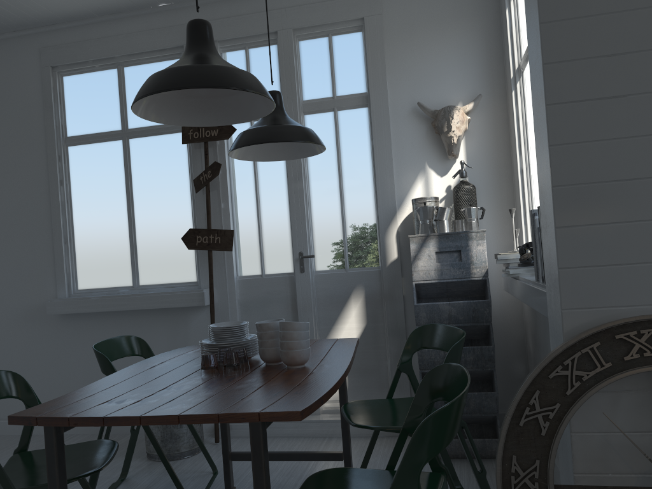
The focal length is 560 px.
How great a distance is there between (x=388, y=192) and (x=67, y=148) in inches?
116

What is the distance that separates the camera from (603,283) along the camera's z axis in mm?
2007

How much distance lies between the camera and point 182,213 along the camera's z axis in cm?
492

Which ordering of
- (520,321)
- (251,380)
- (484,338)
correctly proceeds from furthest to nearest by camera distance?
(520,321) > (484,338) > (251,380)

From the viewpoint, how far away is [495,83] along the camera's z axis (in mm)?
4329

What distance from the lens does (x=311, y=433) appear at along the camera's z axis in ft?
14.7

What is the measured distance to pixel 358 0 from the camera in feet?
14.8

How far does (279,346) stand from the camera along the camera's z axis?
8.76 ft

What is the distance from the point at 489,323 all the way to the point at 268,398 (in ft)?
7.02

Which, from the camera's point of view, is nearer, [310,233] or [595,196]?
[595,196]

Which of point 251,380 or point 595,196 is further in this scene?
point 251,380

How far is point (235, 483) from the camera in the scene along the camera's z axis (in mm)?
3642

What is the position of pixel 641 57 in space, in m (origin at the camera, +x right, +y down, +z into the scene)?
(1.10, -0.69, 1.97)

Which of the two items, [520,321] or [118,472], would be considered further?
[520,321]

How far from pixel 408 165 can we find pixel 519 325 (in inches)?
59.2

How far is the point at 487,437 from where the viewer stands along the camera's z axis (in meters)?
3.92

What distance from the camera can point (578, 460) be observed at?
203 centimetres

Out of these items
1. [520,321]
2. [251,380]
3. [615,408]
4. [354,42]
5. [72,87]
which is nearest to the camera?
[615,408]

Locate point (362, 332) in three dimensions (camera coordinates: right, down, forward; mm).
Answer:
(298, 634, 4595)

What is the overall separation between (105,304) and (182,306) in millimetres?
709

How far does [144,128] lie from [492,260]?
3.17 m

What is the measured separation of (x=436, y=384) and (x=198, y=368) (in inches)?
46.7

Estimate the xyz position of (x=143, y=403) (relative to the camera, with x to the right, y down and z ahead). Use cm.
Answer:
(-67, 55, 209)
